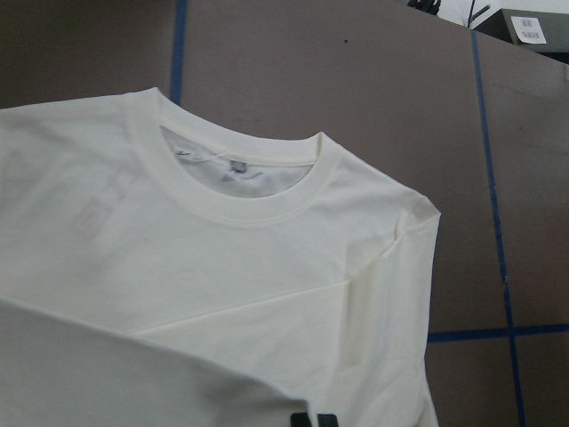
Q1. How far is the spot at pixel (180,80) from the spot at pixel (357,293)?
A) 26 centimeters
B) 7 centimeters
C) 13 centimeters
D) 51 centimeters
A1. A

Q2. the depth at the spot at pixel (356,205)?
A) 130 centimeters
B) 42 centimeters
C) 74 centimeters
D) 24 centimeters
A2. B

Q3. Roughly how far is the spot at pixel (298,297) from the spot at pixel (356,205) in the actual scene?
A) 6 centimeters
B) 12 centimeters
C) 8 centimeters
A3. B

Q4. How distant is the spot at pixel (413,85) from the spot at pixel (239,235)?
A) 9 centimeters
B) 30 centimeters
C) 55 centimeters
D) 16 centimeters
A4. B

